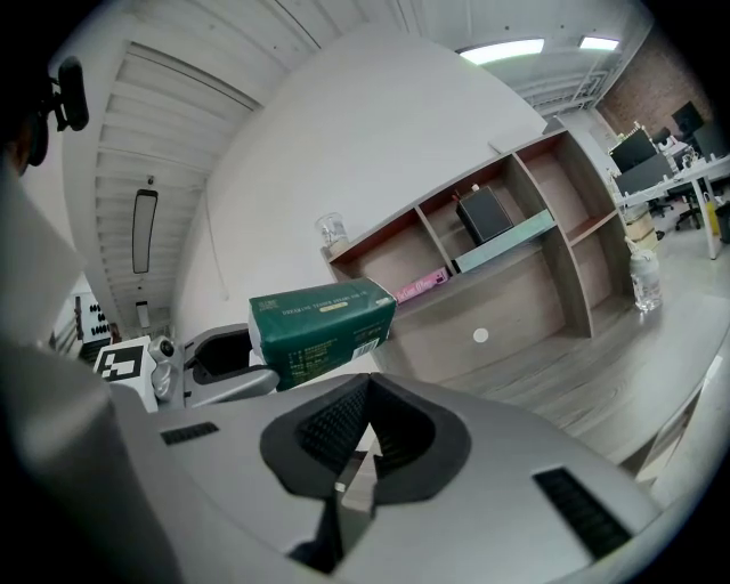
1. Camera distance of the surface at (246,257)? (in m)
0.900
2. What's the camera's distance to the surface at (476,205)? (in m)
0.337
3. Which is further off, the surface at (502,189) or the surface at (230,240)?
surface at (230,240)
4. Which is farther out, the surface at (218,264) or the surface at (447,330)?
surface at (218,264)
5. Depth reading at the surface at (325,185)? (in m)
0.648
